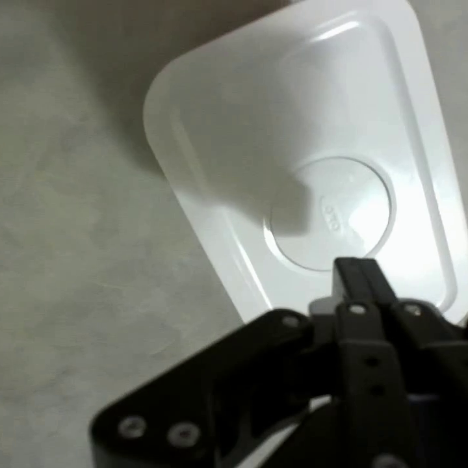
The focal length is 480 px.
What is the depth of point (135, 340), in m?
0.41
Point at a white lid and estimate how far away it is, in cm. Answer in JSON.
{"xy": [313, 147], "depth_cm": 18.5}
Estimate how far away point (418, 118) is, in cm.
18.2
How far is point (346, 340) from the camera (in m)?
0.11
